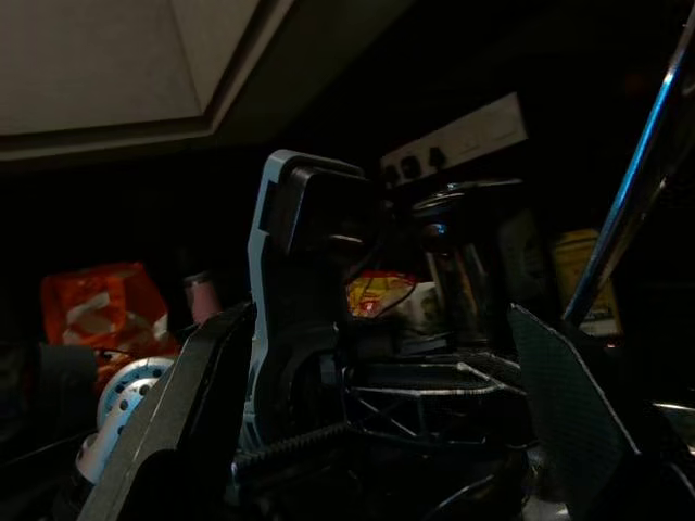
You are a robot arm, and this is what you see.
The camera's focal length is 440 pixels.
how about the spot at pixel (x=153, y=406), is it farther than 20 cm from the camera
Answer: no
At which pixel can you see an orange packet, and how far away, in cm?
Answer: (x=93, y=309), 84.9 cm
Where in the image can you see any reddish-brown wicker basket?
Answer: not in the image
